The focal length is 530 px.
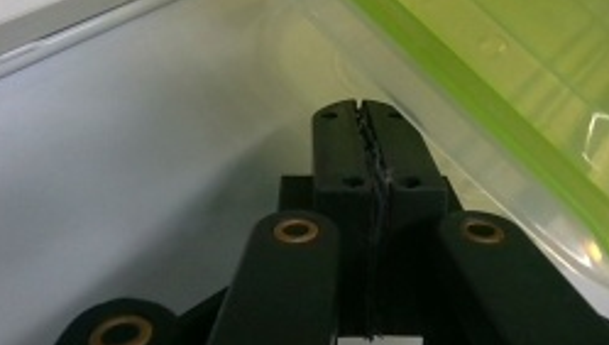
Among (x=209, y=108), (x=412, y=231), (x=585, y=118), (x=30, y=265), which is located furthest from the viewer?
(x=585, y=118)

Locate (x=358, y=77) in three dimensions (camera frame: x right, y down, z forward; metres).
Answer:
(0.013, -0.024, 0.130)

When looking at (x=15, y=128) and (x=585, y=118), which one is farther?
(x=585, y=118)

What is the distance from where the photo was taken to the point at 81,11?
0.114 m

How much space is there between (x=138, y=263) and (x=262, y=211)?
2.7 centimetres

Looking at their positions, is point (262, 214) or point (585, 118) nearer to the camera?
point (262, 214)

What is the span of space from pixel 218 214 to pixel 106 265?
0.024m

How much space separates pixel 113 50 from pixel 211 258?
55 millimetres

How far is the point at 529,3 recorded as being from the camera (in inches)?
6.61

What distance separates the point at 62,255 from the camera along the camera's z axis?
101 mm

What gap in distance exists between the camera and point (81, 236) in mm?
103

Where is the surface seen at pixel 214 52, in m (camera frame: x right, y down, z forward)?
(-0.022, -0.030, 0.129)

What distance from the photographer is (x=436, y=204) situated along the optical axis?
7.7cm

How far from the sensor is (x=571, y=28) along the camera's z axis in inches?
6.68

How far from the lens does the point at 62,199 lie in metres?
0.105

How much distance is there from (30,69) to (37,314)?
5.3 centimetres

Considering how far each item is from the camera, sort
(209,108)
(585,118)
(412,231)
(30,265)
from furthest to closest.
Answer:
(585,118)
(209,108)
(30,265)
(412,231)

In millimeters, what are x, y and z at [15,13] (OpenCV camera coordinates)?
(-58, -32, 104)

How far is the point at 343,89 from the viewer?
0.419 ft

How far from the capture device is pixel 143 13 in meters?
0.128

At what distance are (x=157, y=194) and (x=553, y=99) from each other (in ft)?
0.383

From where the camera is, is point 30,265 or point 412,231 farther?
point 30,265
